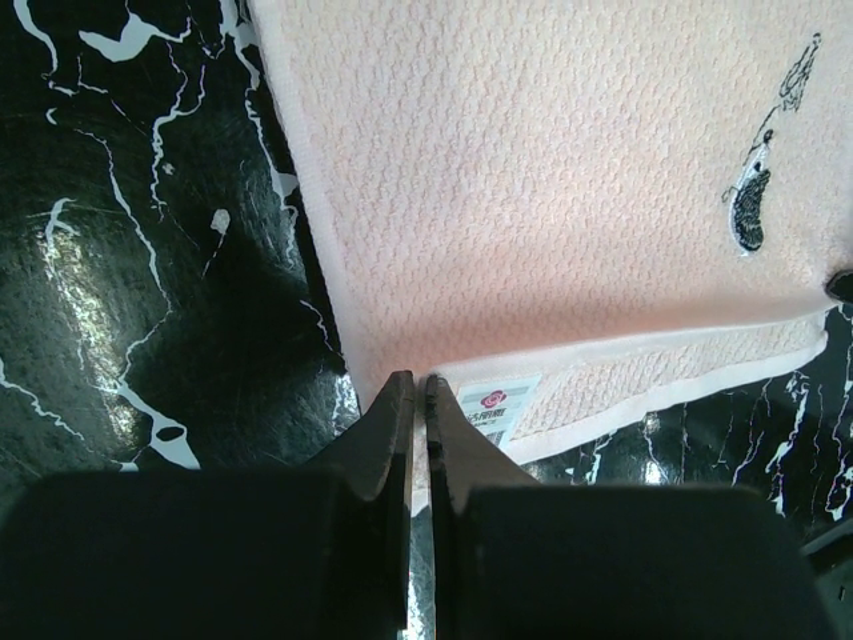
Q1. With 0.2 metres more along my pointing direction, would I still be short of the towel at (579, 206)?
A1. no

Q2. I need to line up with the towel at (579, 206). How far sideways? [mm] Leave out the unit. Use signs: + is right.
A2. 54

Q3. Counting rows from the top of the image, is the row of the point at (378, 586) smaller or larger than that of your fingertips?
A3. larger

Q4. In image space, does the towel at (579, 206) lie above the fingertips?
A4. yes

